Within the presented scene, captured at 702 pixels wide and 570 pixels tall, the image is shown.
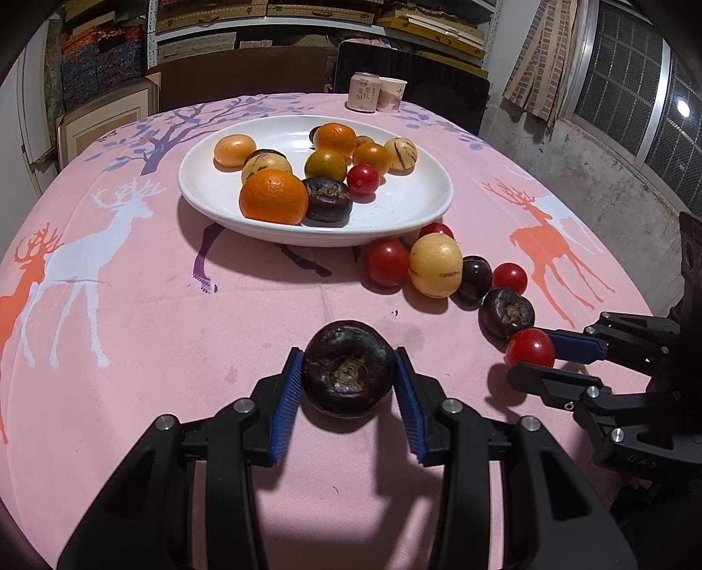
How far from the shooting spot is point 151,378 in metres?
0.11

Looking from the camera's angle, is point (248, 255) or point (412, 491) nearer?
point (412, 491)

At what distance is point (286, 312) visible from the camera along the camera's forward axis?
0.505 feet

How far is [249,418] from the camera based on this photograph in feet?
0.24

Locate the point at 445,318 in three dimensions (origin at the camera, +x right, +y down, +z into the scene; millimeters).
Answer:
(64, 19, 167)

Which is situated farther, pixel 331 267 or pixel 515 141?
pixel 515 141

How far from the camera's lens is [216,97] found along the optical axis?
927mm

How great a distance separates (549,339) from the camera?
120 mm

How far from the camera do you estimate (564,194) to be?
3.472 ft

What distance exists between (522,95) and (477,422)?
1.74 metres

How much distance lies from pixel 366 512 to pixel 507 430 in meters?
0.07

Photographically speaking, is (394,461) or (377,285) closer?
(394,461)

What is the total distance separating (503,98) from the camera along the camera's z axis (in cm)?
118.6

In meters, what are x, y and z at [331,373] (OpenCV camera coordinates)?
(-0.006, 0.035, 0.107)

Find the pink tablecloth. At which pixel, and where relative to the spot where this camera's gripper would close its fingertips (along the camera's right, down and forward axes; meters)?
(167, 316), offset (-0.108, -0.018, 0.006)

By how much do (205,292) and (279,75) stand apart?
52.47 inches

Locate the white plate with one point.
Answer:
[211, 206]

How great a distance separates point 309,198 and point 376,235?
6.1 centimetres

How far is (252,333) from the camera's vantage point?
0.14 meters
